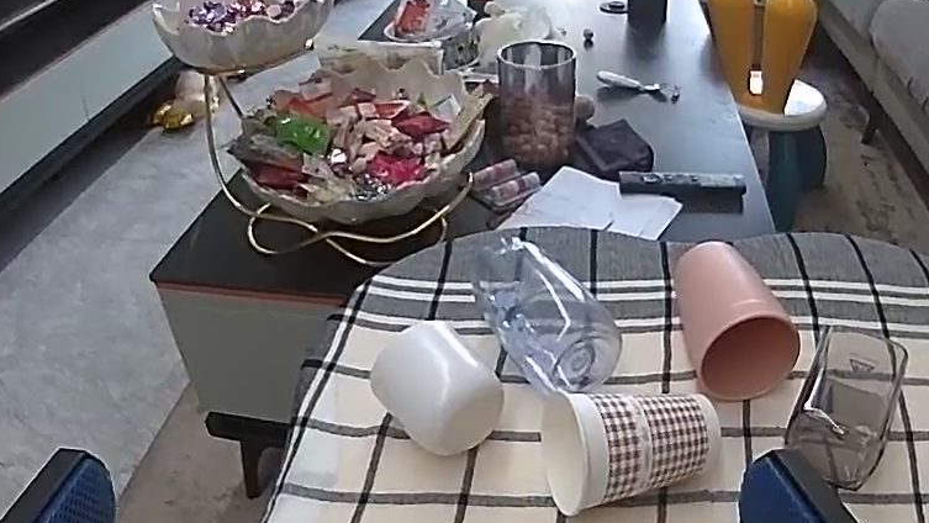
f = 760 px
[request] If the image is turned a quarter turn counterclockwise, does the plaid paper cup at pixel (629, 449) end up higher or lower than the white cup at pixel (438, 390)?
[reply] higher
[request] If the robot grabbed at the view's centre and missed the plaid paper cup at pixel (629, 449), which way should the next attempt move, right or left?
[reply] right
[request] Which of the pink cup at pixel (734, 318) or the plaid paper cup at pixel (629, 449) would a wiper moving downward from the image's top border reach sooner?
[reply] the pink cup
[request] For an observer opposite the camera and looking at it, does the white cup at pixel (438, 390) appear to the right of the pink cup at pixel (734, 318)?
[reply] yes
